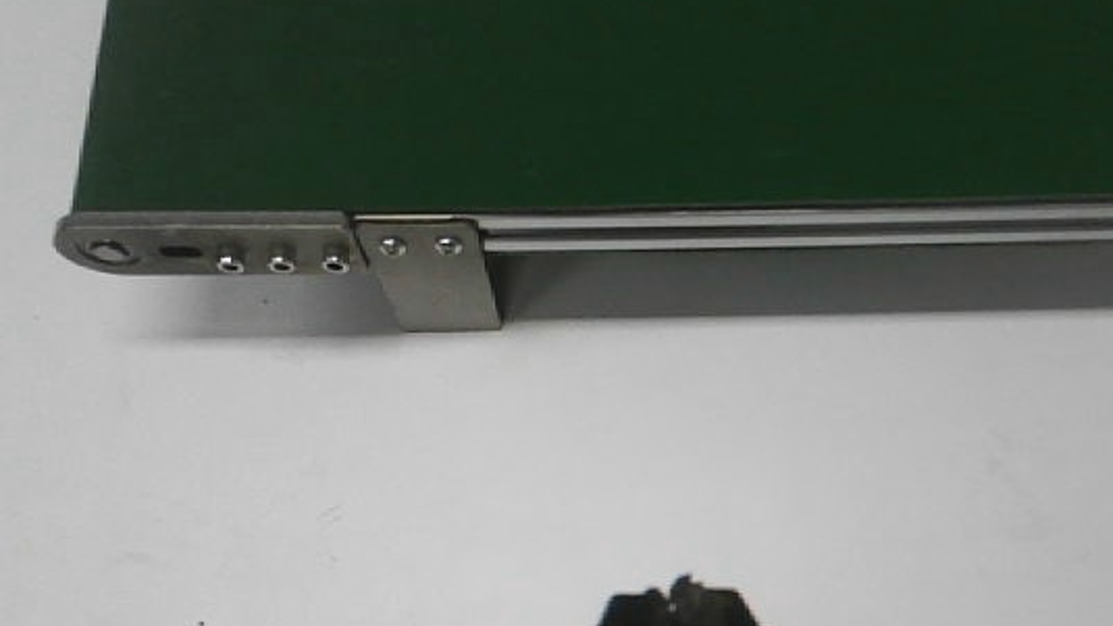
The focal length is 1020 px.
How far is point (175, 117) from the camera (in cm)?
29.4
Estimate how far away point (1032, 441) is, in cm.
34.3
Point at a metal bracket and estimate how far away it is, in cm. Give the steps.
Pixel: (427, 275)
Edge pixels: (376, 278), (488, 275)
Span in pixels = sqrt((488 - 376)^2 + (278 - 275)^2) = 112 px
Physical span ≈ 3.4 cm
Distance = focal length * physical span / span in pixels = 1020 * 3.4 / 112 = 31.0 cm
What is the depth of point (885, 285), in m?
0.362
